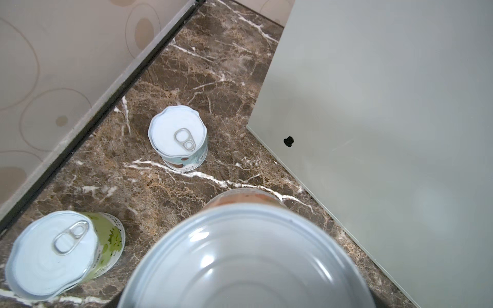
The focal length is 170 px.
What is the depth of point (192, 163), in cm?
26.0
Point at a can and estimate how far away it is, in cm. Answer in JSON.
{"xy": [177, 133], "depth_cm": 23.1}
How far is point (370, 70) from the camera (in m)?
0.128
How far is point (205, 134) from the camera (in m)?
0.238
